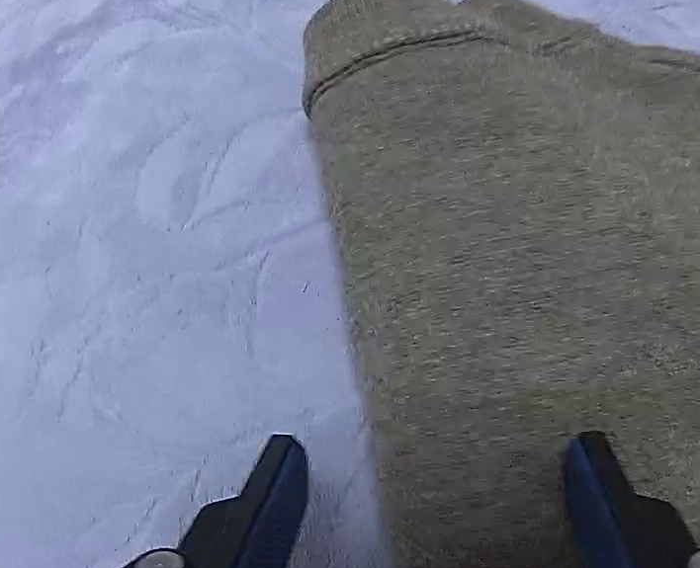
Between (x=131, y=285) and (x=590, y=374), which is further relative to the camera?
(x=131, y=285)

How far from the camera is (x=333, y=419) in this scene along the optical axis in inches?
6.01

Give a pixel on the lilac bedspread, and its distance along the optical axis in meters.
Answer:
(17, 207), 0.179 meters

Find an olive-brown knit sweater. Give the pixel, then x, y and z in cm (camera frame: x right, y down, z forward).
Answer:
(659, 251), at (7.1, -0.8, 12.8)

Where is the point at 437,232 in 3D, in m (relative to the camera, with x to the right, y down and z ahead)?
(0.020, -0.012, 0.136)

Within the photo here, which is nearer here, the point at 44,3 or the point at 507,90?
the point at 507,90

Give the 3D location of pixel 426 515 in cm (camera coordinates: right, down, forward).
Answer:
(1.5, 4.7, 11.8)

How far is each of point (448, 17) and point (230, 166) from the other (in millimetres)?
77

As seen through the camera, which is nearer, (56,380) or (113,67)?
(56,380)

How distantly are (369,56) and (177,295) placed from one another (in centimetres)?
8.4

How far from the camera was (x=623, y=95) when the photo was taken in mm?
154

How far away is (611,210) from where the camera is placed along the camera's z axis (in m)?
0.13

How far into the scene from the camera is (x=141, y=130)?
0.18 meters

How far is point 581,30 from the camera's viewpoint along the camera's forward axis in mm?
165

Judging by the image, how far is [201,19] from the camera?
0.20 m

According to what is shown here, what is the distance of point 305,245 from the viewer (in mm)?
168

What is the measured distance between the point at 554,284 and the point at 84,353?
0.418 feet

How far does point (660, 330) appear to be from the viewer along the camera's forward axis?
12.1 centimetres

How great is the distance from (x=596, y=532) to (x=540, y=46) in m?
0.13
